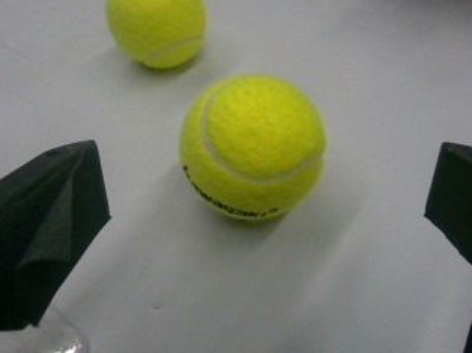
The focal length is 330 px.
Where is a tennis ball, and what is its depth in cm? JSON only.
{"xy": [253, 135], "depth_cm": 12.1}
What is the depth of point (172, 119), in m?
0.21
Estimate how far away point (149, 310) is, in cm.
14.1
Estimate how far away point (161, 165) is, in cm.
18.9
